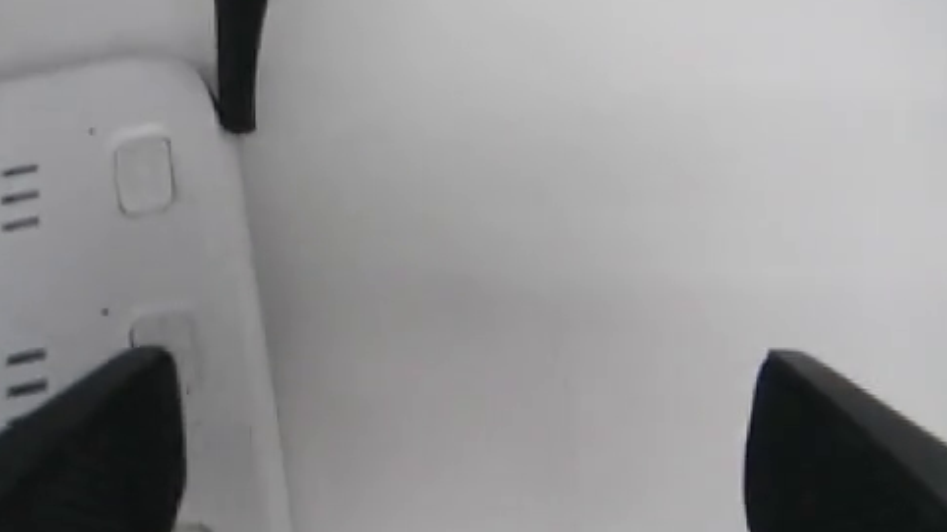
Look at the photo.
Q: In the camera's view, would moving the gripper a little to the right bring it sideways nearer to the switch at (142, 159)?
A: No
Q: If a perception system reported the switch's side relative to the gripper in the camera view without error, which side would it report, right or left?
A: Left
